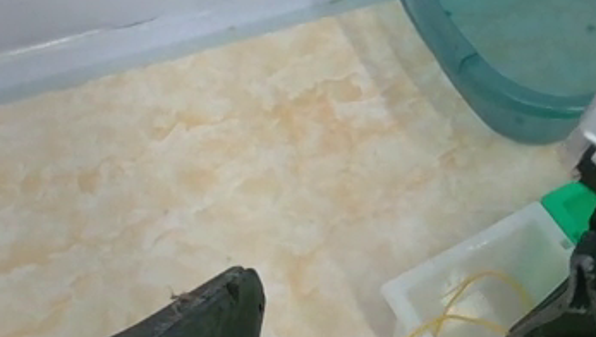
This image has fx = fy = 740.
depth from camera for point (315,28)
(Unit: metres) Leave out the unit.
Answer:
0.653
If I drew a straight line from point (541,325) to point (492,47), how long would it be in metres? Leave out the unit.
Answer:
0.322
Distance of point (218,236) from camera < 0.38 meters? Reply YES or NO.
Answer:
NO
